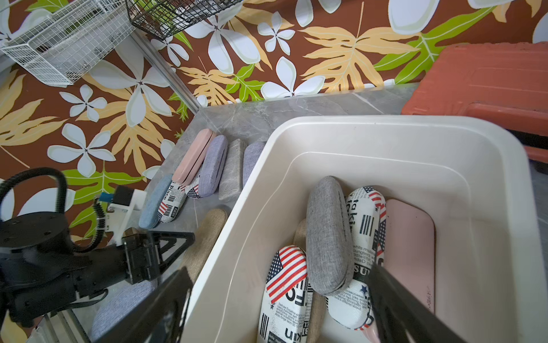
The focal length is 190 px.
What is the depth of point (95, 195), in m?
0.605
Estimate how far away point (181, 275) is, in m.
0.091
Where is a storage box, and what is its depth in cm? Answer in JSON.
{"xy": [449, 165], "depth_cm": 19.5}
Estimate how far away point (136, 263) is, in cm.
28.8
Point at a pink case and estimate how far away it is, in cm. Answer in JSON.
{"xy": [193, 160], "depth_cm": 50.6}
